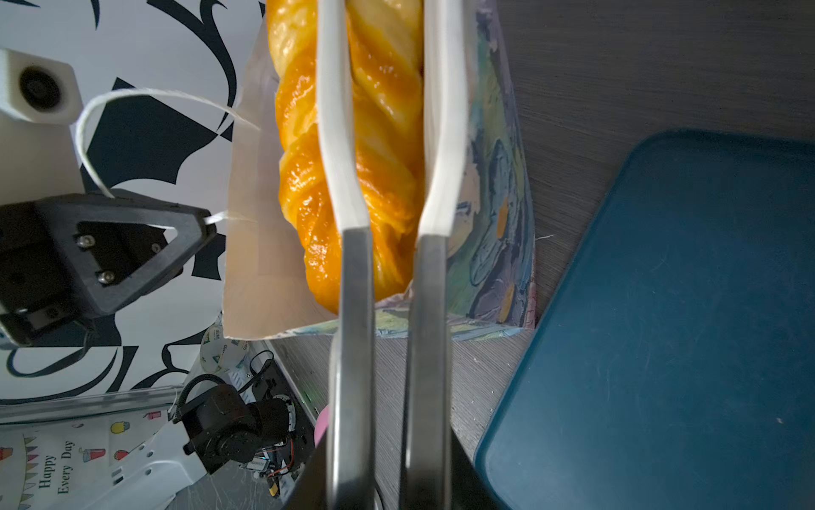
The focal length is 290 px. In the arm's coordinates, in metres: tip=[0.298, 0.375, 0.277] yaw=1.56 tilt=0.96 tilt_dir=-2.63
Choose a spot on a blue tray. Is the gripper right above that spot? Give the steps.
Blue tray: at (658, 406)
Spot straight below the gripper: (527, 378)
Gap right in the image ≈ 0.096 m
Gap up in the image ≈ -0.018 m
Image right, in the arm's axes = (cos(yaw), sin(yaw)) = (cos(1.56), sin(1.56)) = (0.011, 1.000)
Image up, in the arm's axes = (-sin(yaw), cos(yaw)) = (-1.000, 0.011)
Move = gap right × image right + gap up × image up = 0.096 × (0.011, 1.000) + (-0.018) × (-1.000, 0.011) = (0.019, 0.096) m
New position = tip + move = (0.298, 0.375) + (0.019, 0.096) = (0.317, 0.471) m
Distance to move = √(0.019² + 0.096²) = 0.098 m
Lined up (within 0.02 m)? 0.098 ≥ 0.02, so no
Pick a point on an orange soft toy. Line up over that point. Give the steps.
Orange soft toy: at (383, 22)
Spot straight below the gripper: (527, 378)
Gap right in the image ≈ 0.025 m, after correcting for the viewing angle (in raw pixels, the point is left of the landing spot)
Gap up in the image ≈ 0.112 m
Image right, in the arm's axes = (cos(yaw), sin(yaw)) = (cos(1.56), sin(1.56)) = (0.011, 1.000)
Image up, in the arm's axes = (-sin(yaw), cos(yaw)) = (-1.000, 0.011)
Move = gap right × image right + gap up × image up = 0.025 × (0.011, 1.000) + 0.112 × (-1.000, 0.011) = (-0.112, 0.026) m
New position = tip + move = (0.298, 0.375) + (-0.112, 0.026) = (0.186, 0.401) m
Distance to move = √((-0.112)² + 0.026²) = 0.115 m
Lined up to begin with (within 0.02 m)? 0.115 ≥ 0.02, so no
